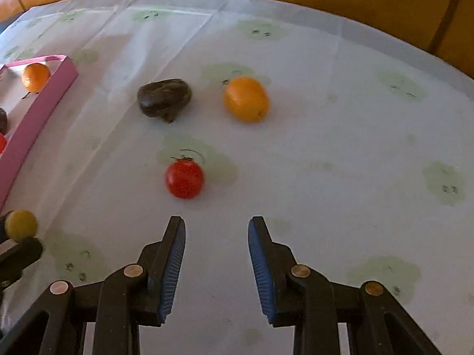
Query: Ranking the objects by how close they appear to the image's bottom edge, closest first, does the red tomato seen at (184,176) rank above the small orange seen at (245,96)?
Result: yes
Query: Suppose the yellow-green fruit seen at (21,226) gets towed away from the red tomato seen at (184,176). Which side of the yellow-green fruit seen at (21,226) is at the front, right or left?
Result: left
Query: Suppose the camera were aimed squarely at the yellow-green fruit seen at (21,226). Which way, left or right, should it pan to center the red tomato seen at (184,176)?
Result: right
